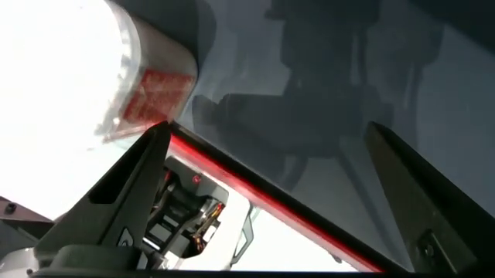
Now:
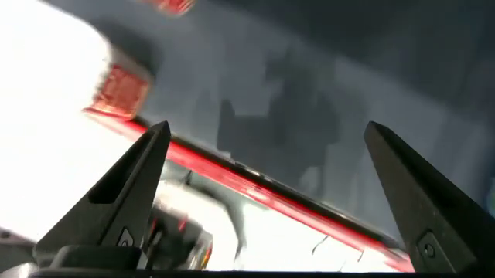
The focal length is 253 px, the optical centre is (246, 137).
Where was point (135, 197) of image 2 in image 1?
on the gripper
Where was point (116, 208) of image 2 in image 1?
on the gripper
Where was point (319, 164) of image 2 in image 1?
hidden
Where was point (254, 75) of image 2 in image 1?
[359, 83]
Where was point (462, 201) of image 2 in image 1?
on the gripper
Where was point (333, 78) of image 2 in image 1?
[492, 105]
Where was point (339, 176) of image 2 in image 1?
hidden
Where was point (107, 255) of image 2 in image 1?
on the gripper
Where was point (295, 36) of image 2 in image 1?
[446, 22]
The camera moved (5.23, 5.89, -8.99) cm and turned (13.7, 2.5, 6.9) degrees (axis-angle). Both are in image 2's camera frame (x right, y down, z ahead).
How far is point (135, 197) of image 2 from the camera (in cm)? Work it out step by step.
Same point in image 1: it moves with the camera, so can't triangulate
Depth by eye ≈ 8.7 cm
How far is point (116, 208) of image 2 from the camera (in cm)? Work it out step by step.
Same point in image 1: it moves with the camera, so can't triangulate
Depth by eye ≈ 7.5 cm
